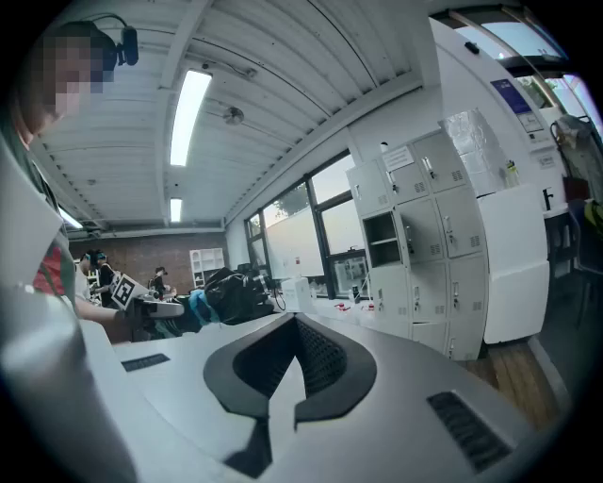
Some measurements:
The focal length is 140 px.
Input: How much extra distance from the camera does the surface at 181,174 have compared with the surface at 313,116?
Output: 0.35 m
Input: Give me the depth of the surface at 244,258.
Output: 3.90 m
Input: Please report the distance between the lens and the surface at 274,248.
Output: 3.28 m
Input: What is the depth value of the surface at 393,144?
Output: 1.23 m
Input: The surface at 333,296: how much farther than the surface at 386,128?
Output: 0.96 m
